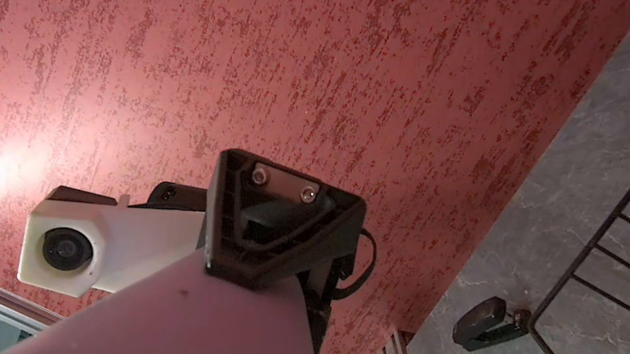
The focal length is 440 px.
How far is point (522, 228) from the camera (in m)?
0.601
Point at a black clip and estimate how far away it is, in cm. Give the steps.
Location: (485, 326)
Opposite edges: (452, 335), (527, 310)
Size in the image = √((527 - 452)² + (335 - 310)²) = 79 px
Physical size ≈ 9.6 cm
Distance = focal length · physical size / size in the image = 440 · 9.6 / 79 = 53.5 cm
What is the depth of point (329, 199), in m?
0.165
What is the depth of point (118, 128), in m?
0.683
